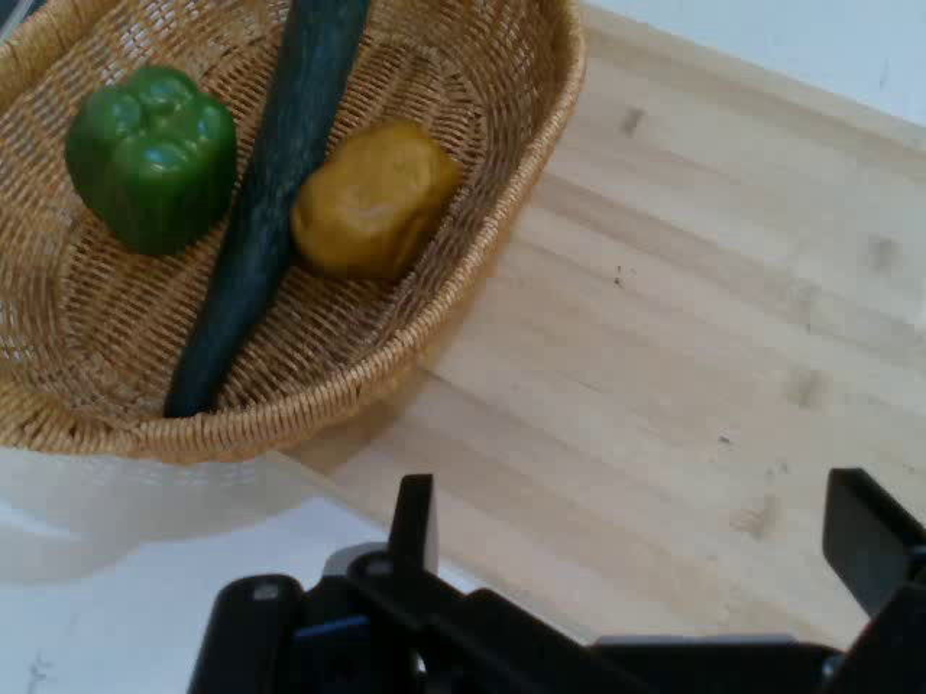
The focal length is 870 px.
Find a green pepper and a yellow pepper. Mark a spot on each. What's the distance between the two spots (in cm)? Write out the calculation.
Green pepper: pixel (151, 153), depth ~ 38.6 cm
Yellow pepper: pixel (372, 198), depth ~ 40.7 cm
Gap across the image ~ 9.6 cm
Depth gap = 40.7 - 38.6 = 2.1 cm
Total distance = sqrt(gap across the image**2 + depth gap**2) = sqrt(9.6**2 + 2.1**2) = 9.8 cm
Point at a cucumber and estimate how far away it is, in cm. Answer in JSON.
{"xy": [269, 204], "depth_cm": 42.3}
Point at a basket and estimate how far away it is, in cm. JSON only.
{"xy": [87, 418], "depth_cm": 34.2}
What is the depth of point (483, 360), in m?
0.435
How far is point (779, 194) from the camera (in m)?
0.489
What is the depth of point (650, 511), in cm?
39.8
